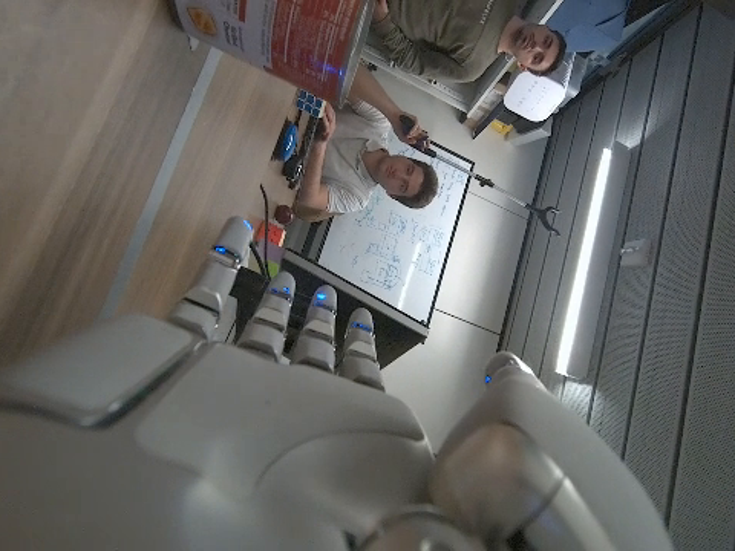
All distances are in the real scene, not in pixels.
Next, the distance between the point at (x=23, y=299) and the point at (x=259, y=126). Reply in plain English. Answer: The distance is about 322 millimeters.
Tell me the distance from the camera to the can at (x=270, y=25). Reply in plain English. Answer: Approximately 189 millimeters.
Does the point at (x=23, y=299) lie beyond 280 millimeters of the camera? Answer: no
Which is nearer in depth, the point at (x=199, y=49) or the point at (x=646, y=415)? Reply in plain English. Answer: The point at (x=199, y=49) sits closer.
